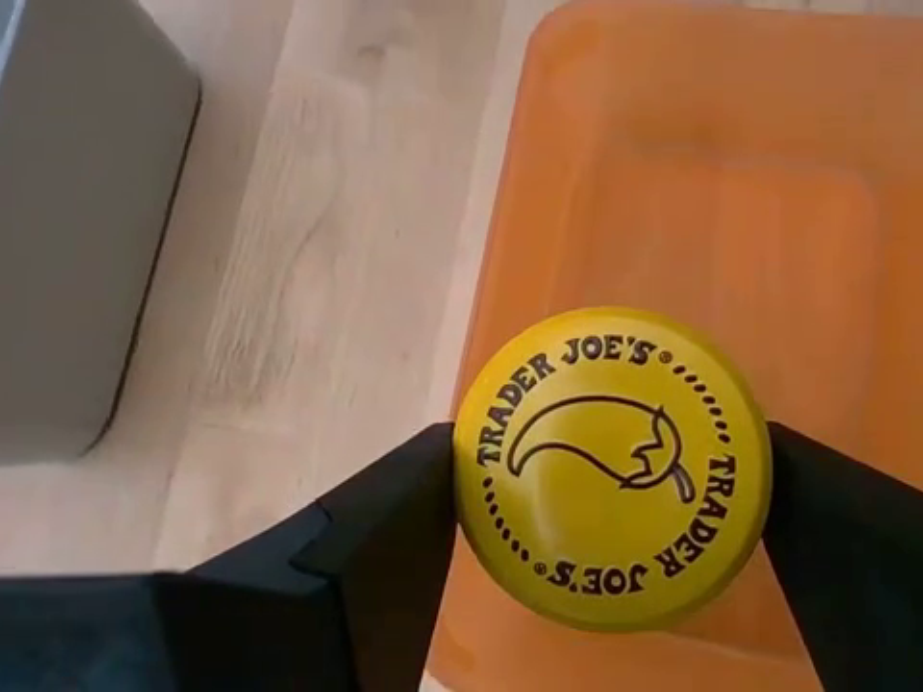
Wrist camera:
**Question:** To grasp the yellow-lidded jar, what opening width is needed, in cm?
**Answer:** 4.6 cm

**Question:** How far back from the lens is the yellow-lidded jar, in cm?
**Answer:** 8.9 cm

